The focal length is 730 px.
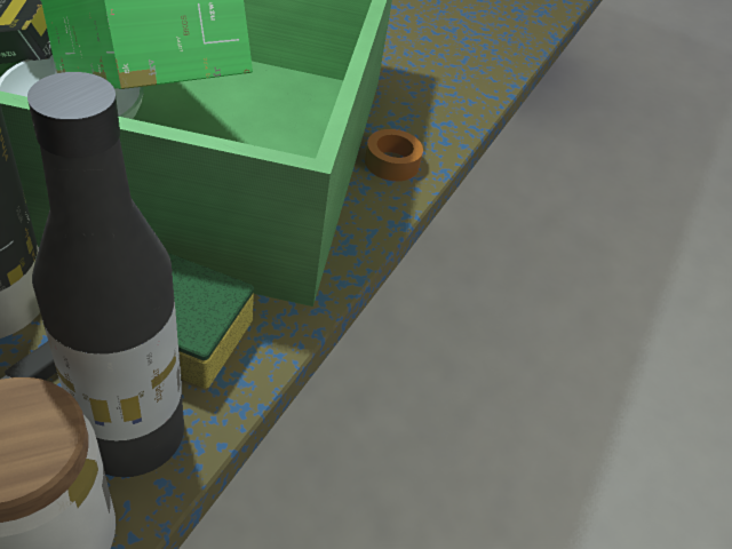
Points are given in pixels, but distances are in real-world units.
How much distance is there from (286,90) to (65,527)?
46.8 centimetres

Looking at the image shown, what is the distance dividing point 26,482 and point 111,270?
0.302 ft

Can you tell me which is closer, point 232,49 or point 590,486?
point 232,49

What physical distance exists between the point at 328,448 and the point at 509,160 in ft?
2.983

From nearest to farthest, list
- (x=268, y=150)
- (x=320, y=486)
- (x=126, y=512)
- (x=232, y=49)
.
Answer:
(x=126, y=512), (x=268, y=150), (x=232, y=49), (x=320, y=486)

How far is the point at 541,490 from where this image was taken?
1170 millimetres

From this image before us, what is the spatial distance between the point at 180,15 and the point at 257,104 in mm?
200

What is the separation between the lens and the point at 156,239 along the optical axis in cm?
32.8

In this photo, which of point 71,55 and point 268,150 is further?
point 71,55

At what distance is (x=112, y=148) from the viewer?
0.277 meters

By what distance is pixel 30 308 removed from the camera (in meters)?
0.468

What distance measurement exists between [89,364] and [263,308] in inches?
7.25

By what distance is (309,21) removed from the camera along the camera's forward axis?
67.7 centimetres

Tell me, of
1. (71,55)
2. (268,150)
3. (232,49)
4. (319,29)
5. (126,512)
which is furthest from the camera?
(319,29)

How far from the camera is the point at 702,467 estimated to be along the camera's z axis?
4.074ft

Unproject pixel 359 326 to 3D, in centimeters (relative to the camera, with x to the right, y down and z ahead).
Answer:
(-1.2, 9.6, 134.9)

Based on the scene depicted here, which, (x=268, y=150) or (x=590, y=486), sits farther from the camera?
(x=590, y=486)

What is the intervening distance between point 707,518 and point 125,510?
3.494 feet

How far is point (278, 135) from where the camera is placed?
2.102ft

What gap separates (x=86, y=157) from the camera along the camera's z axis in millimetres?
270

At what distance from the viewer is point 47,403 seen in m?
0.323

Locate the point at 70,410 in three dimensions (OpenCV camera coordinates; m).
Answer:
(-0.130, 0.060, 0.323)

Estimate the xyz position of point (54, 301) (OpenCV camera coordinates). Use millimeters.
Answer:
(-132, 11, 311)
